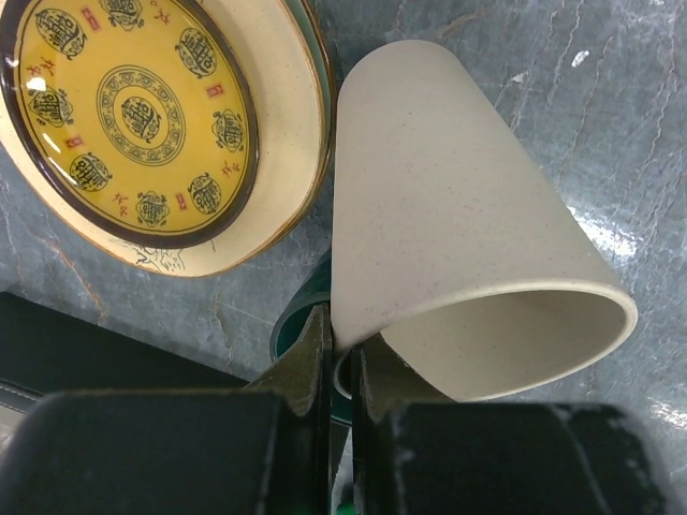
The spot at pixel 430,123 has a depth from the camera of 13.3 centimetres.
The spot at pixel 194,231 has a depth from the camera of 25.4 centimetres.
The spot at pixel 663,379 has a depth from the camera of 26.9 centimetres.
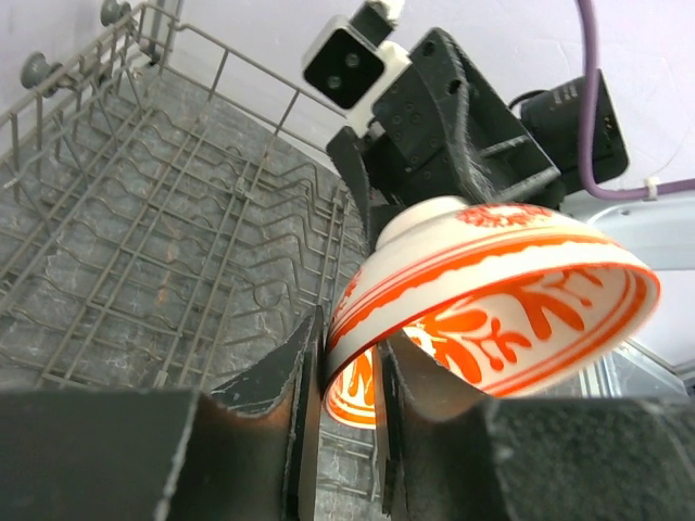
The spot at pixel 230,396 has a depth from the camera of 7.4 centimetres.
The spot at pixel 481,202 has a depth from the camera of 15.8 centimetres.
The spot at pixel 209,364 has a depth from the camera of 34.4 centimetres.
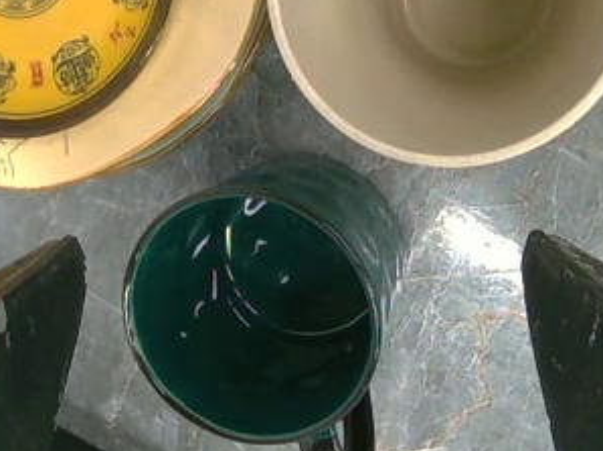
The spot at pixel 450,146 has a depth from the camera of 19.7 centimetres.
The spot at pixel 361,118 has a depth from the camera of 20.2 centimetres.
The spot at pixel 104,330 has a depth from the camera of 38.0 centimetres.
